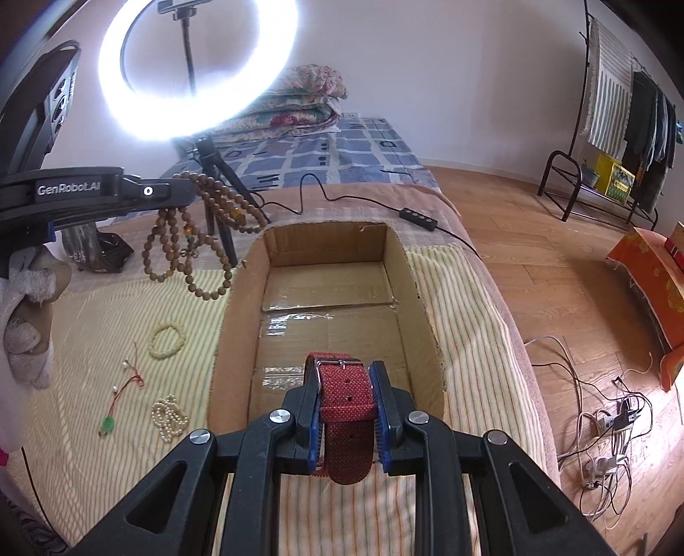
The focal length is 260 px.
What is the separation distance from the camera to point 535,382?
0.806ft

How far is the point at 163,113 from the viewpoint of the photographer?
0.211 metres

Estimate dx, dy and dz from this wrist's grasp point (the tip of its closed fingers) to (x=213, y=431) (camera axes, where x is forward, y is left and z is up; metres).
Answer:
(0.026, 0.096, -0.060)

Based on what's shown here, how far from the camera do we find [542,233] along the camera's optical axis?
3.337 feet

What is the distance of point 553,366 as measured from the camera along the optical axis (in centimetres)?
56.6

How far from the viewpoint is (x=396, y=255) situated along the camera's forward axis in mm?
295

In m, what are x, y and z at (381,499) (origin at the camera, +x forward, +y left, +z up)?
(0.169, -0.030, -0.167)

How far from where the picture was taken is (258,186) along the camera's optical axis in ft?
1.948

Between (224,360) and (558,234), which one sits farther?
(558,234)

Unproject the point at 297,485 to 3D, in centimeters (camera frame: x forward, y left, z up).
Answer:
(17.9, 3.9, -15.9)

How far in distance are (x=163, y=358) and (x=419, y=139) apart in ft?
5.565

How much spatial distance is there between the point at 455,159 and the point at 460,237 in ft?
4.662

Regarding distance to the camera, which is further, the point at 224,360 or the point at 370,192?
the point at 370,192

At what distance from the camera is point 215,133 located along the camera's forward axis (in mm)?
872

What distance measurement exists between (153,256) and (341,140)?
782mm

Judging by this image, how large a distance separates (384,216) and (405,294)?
22.5 centimetres

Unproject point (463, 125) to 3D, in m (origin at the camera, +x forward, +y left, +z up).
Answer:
(1.274, -0.753, 1.083)

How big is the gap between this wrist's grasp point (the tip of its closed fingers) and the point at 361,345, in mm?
140

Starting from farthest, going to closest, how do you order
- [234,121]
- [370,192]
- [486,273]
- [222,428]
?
[234,121]
[370,192]
[486,273]
[222,428]

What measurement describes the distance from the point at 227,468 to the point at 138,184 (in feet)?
0.468

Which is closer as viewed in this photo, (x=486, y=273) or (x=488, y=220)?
(x=486, y=273)

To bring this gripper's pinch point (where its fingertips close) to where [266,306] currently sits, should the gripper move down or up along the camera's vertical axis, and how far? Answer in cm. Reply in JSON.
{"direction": "up", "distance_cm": 2.7}

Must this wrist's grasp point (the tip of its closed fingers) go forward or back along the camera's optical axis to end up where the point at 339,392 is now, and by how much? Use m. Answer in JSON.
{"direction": "back", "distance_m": 0.036}

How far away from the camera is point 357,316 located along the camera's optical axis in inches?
11.45

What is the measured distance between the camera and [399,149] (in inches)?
31.43

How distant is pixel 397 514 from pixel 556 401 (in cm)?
63.5

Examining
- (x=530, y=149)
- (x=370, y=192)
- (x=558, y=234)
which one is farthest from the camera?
(x=530, y=149)
